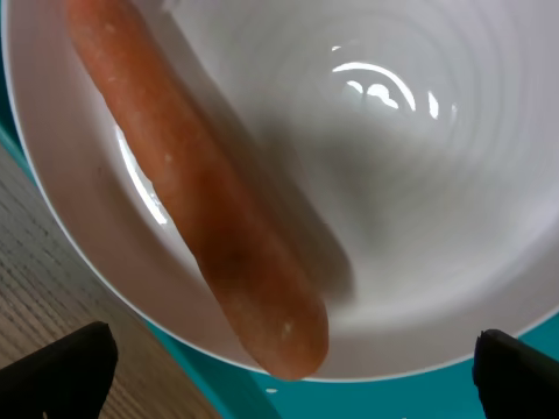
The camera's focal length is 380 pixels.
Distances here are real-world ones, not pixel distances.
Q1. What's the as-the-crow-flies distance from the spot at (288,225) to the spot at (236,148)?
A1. 3.3 cm

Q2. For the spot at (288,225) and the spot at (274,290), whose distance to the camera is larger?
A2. The spot at (288,225)

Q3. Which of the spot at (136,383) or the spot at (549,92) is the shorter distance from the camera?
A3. The spot at (549,92)

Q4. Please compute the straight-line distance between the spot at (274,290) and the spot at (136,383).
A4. 10.0 cm

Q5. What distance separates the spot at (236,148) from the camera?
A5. 12.4 cm

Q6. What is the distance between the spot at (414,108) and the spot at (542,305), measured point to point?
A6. 8.2 cm

